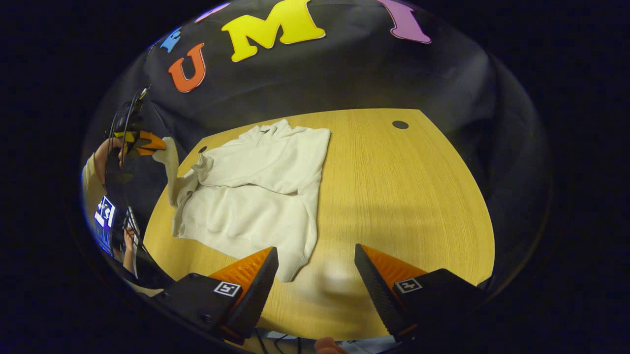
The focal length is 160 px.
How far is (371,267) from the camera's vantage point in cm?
9.8

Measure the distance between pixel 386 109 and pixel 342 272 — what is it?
0.624 m

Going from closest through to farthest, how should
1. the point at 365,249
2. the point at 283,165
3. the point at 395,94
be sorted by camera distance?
the point at 365,249
the point at 283,165
the point at 395,94

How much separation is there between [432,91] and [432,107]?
84mm

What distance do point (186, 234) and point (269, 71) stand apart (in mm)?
666

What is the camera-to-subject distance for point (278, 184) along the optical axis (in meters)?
0.336

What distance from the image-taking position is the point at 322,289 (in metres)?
0.194

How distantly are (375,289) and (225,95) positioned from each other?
0.815 m

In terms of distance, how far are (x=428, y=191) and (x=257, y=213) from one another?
35.3 cm

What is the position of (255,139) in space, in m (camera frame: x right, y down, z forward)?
(-0.222, -0.171, 0.533)

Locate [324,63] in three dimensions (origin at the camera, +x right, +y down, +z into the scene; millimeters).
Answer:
(29, -453, 392)

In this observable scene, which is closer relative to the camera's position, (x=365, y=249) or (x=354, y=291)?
(x=365, y=249)

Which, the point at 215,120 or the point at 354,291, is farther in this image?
the point at 215,120

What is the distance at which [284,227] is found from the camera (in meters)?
0.276

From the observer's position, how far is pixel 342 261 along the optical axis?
0.221 m

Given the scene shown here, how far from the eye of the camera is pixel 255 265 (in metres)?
0.103

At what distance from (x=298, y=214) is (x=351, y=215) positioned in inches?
3.88

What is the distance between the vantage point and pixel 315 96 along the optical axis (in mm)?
529

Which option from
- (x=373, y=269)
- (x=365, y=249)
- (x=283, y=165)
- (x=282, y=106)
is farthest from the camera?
(x=282, y=106)

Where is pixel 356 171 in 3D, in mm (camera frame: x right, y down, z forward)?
(89, -24, 341)

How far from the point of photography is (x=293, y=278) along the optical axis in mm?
215

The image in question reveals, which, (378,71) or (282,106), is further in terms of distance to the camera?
(282,106)

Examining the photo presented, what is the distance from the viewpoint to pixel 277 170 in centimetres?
36.3
